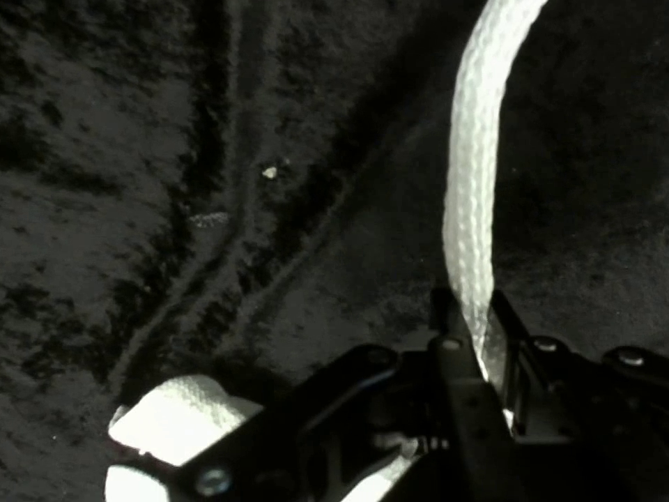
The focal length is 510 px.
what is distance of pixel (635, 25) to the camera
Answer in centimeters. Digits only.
15.2
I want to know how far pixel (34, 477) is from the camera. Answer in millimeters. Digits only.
294
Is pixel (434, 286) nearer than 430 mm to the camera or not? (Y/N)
Y
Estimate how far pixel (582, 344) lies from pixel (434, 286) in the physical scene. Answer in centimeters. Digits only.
6.8
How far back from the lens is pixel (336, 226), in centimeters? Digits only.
19.8
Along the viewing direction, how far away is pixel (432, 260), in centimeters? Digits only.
19.9
